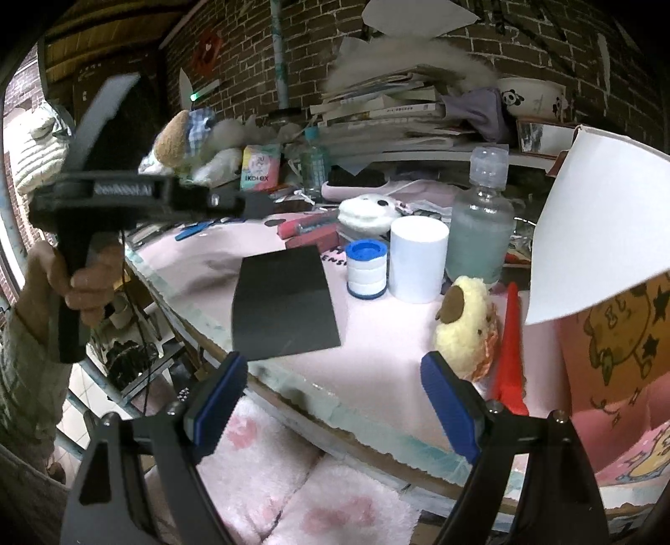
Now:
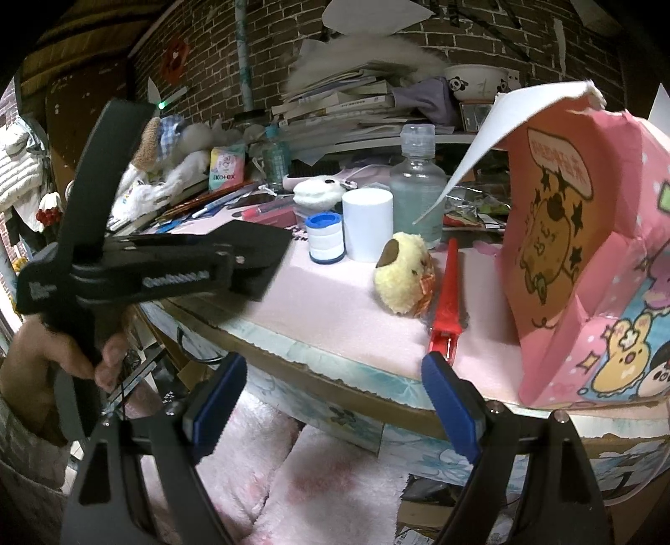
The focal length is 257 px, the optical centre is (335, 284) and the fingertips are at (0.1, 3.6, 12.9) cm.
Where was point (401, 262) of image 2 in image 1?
[468, 319]
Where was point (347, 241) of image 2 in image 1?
[391, 275]
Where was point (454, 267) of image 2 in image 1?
[515, 320]
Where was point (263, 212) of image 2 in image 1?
[302, 230]
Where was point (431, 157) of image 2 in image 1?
[502, 189]
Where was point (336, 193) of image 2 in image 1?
[390, 219]
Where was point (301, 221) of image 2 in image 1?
[344, 243]
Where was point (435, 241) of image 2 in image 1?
[494, 283]
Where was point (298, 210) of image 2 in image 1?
[342, 231]
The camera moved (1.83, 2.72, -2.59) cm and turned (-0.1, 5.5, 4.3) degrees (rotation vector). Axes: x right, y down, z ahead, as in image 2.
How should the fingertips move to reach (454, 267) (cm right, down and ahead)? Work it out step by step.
Match in image 1: (515, 320)
Lens distortion: too large to triangulate
Estimated depth ≈ 17.1 cm
Right of the camera ≈ 8.6 cm
Down from the camera ≈ -1.2 cm
From the fingertips = (right, down, depth) − fingertips = (8.6, -1.2, 17.1) − (0.1, 3.6, 12.9) = (8.5, -4.8, 4.2) cm
Between the fingers? no
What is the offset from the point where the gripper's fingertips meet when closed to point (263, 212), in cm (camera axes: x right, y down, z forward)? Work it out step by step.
Match in image 1: (302, 230)
Lens distortion: too large to triangulate
Estimated depth ≈ 27.9 cm
Right of the camera ≈ -8.2 cm
Down from the camera ≈ -8.3 cm
From the fingertips = (right, down, depth) − fingertips = (-8.2, -8.3, 27.9) − (0.1, 3.6, 12.9) = (-8.3, -11.9, 15.0) cm
Between the fingers? no
